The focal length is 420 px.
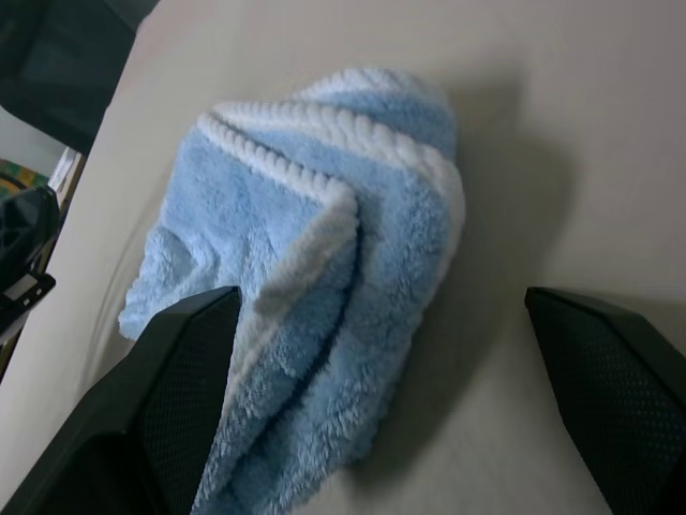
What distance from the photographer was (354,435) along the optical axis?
9.6 centimetres

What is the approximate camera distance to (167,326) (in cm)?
7.3

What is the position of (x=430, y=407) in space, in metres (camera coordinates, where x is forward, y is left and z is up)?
(0.104, -0.023, -0.037)

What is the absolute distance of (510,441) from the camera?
0.09 metres

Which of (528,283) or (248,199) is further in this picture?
(248,199)

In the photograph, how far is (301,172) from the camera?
0.390ft

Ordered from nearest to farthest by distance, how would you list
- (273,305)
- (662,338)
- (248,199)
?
(662,338) < (273,305) < (248,199)

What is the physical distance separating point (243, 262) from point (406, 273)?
7.6 cm

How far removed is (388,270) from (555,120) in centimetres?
6.3

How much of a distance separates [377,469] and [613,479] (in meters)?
0.06

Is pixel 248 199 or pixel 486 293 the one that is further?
pixel 248 199

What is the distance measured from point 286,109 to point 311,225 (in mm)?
50

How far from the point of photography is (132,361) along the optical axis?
0.07m

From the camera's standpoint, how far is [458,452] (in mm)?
98

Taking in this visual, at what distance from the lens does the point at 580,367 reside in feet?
0.26

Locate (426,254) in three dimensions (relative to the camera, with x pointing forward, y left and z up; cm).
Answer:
(9.0, -1.9, 0.1)

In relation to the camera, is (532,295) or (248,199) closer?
(532,295)

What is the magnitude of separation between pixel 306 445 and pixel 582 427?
57 millimetres

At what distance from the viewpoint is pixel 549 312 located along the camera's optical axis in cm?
8.6

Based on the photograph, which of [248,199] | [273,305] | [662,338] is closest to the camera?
[662,338]

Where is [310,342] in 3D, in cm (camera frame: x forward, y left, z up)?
(9.7, 0.6, -1.9)

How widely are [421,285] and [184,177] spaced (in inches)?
4.82

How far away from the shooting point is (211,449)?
91mm
